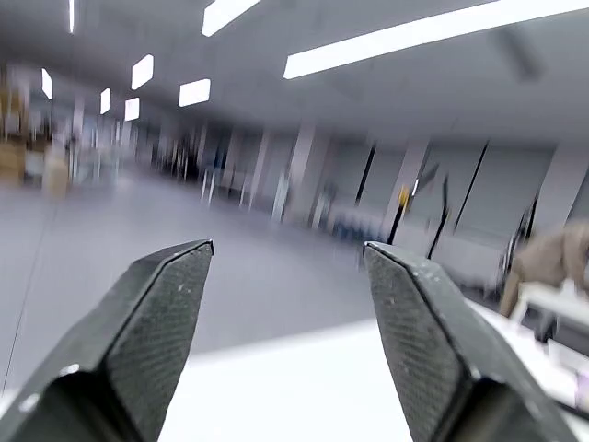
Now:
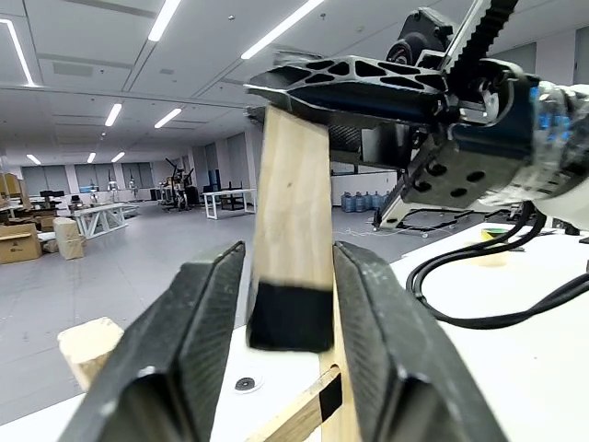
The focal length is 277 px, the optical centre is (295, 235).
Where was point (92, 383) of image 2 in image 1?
on the gripper
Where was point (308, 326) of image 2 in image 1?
moved
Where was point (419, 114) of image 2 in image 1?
moved
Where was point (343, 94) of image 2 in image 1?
moved
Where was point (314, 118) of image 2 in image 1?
moved
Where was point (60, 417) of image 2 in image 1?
out of view
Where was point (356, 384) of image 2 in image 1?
on the gripper
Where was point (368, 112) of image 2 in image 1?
moved
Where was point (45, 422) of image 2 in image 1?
out of view
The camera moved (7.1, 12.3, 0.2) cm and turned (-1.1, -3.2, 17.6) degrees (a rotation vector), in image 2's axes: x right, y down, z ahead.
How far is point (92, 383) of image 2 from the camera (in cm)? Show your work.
Same point in image 1: it moves with the camera, so can't triangulate
Depth by eye: about 5.0 cm
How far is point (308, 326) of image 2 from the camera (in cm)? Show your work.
Same point in image 1: it moved, so can't triangulate
Depth by eye: about 9.4 cm
